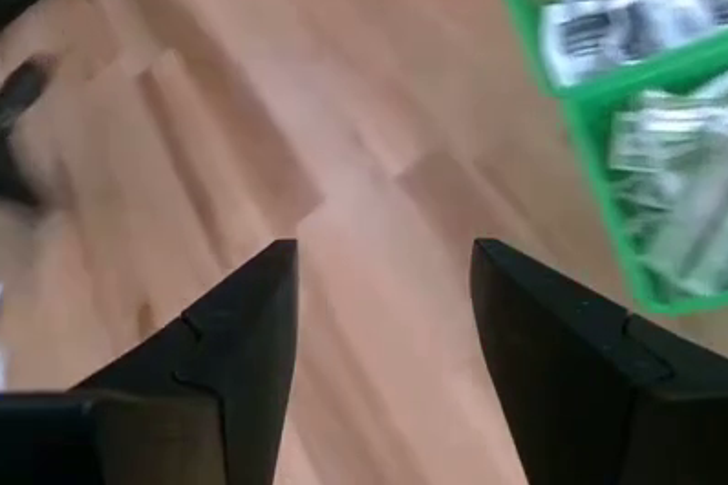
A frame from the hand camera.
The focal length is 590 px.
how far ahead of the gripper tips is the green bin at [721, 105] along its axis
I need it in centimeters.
16.5 cm
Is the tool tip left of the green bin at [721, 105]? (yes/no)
yes
